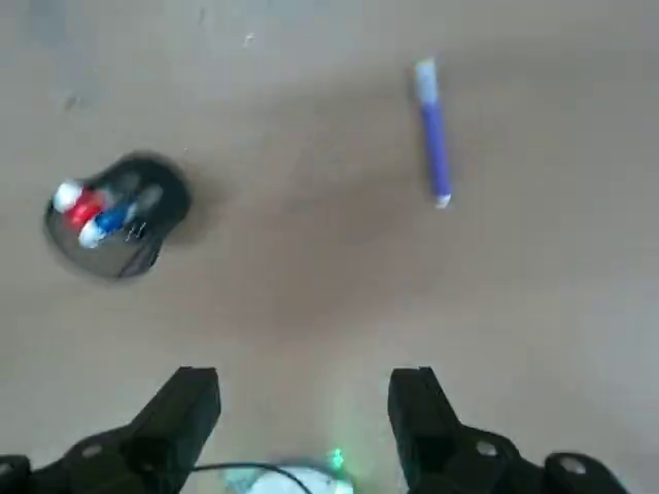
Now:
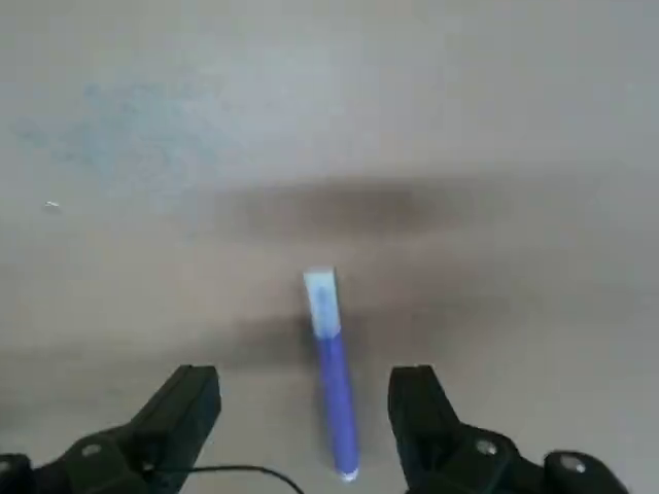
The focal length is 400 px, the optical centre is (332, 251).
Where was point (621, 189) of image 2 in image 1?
out of view
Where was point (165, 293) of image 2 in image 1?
[324, 92]
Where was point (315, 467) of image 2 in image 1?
[423, 203]
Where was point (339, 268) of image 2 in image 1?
[436, 58]
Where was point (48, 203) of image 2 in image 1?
[246, 37]
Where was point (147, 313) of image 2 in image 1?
[313, 108]
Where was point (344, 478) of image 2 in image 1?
[441, 208]
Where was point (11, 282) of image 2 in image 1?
[226, 98]
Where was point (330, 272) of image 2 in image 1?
[431, 61]
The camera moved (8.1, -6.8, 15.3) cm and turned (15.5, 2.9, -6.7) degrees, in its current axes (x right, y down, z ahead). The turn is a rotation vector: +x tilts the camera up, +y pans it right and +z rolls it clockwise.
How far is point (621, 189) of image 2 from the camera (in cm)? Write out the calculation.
Same point in image 1: out of view, so can't triangulate
Estimated depth ≈ 21.5 cm
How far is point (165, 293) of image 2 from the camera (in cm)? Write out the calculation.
Same point in image 1: (324, 92)
Lens distortion: small
Without the rotation = (324, 92) rotated by (-15.5, -2.9, 6.7) degrees = (316, 206)
Disparity in x = 316 - 165 = 151 px
Pixels from centre = 316 - 332 = -16 px
Depth = (focal length * move right - pixels from centre * move ahead) / disparity = (400 * 8.1 - (-16) * 15.3) / 151 = (3240 - (-244.8)) / 151 = 3484.8 / 151 = 23.1 cm
